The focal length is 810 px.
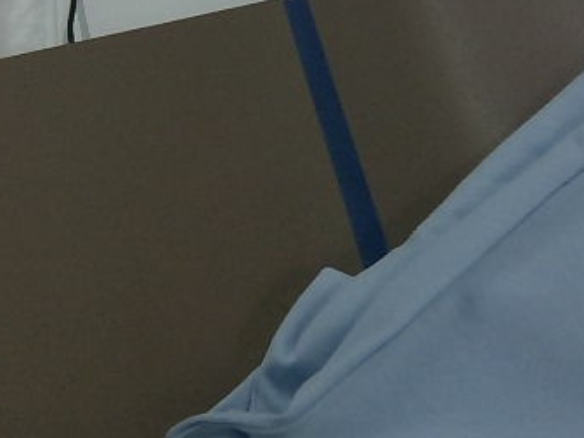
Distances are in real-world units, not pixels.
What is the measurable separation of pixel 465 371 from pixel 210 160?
119mm

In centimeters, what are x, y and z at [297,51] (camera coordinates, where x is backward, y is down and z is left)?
(-32.9, -6.9, -0.2)

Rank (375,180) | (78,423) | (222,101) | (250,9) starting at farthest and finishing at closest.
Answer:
(250,9) > (222,101) > (375,180) > (78,423)

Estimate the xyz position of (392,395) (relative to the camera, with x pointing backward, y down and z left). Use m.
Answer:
(-0.259, 0.055, -0.031)

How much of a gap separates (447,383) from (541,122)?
9.9cm

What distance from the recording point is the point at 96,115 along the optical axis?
1.051 ft

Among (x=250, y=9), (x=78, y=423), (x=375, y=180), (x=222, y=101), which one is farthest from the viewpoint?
(x=250, y=9)

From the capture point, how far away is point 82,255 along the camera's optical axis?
0.957 ft

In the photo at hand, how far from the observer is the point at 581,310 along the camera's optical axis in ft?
0.89

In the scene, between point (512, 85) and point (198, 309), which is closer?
point (198, 309)

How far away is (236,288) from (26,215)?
0.09 m

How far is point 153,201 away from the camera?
300 mm

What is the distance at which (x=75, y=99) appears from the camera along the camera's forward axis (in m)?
0.33

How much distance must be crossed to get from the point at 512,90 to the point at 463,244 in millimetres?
72

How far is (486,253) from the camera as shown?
0.926 ft

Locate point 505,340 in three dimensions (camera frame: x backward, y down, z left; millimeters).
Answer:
(-269, 39, -68)

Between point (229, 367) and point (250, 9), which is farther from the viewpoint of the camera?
point (250, 9)

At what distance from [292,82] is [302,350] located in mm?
115

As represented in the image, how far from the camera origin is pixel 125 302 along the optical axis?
283mm

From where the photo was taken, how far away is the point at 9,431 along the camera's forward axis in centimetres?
26.3

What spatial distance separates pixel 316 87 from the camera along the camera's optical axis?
12.59 inches

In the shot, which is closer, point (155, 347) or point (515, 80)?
point (155, 347)

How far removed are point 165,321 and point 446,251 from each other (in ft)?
0.32
